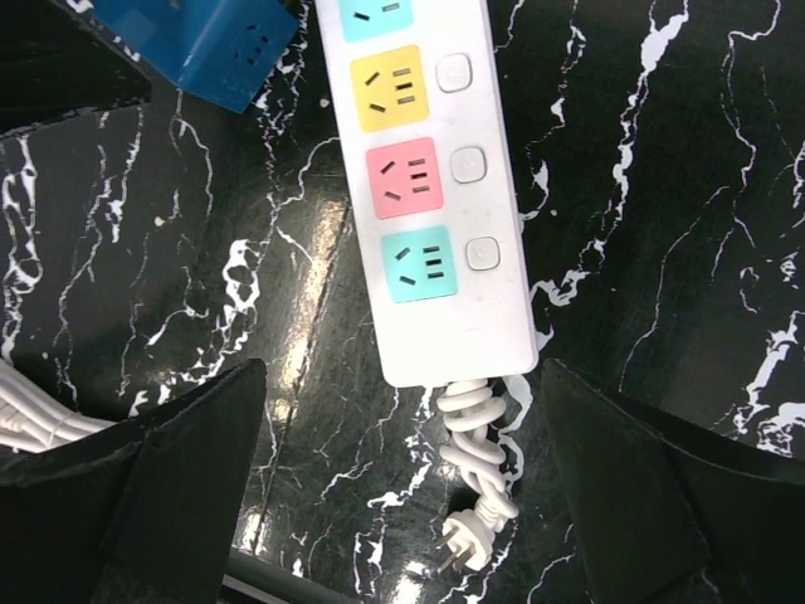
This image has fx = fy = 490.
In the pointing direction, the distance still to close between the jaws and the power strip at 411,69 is 15 cm.
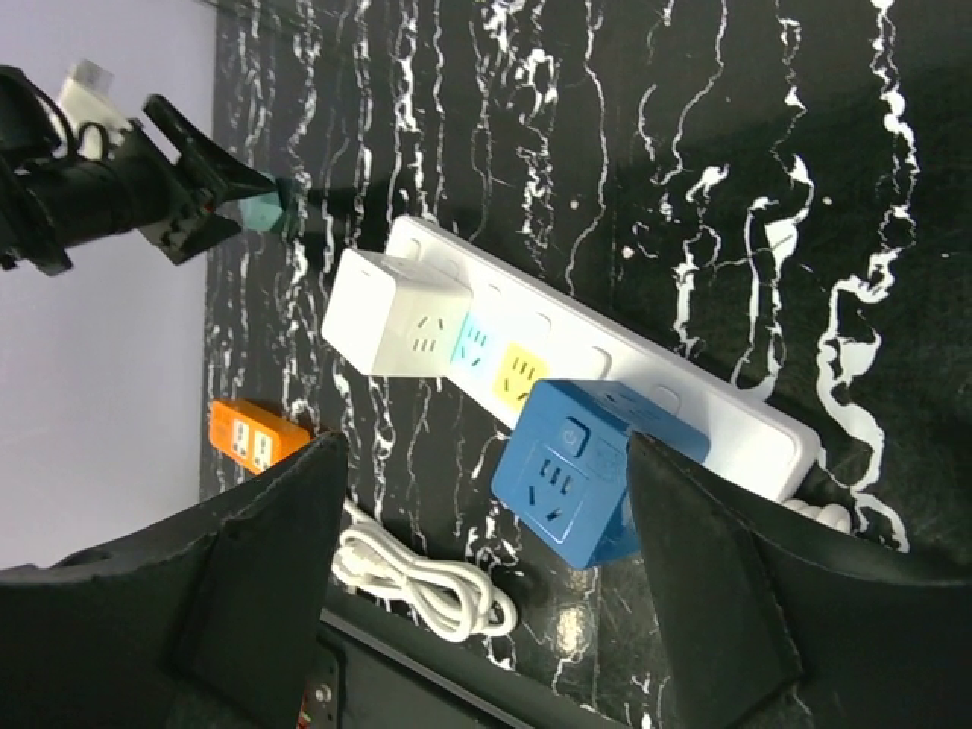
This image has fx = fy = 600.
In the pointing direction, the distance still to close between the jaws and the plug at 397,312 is 15 cm.
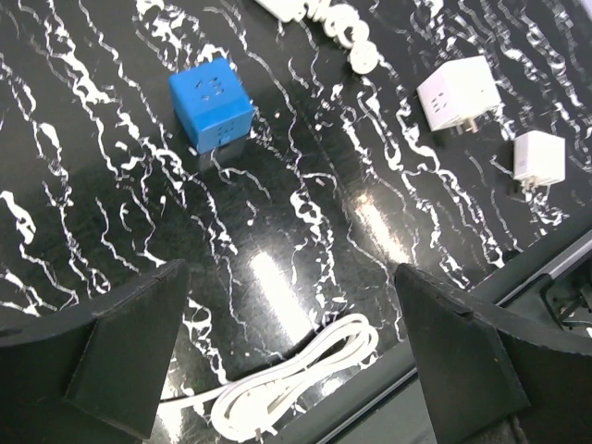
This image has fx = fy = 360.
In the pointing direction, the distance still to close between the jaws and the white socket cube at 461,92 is 29 cm.
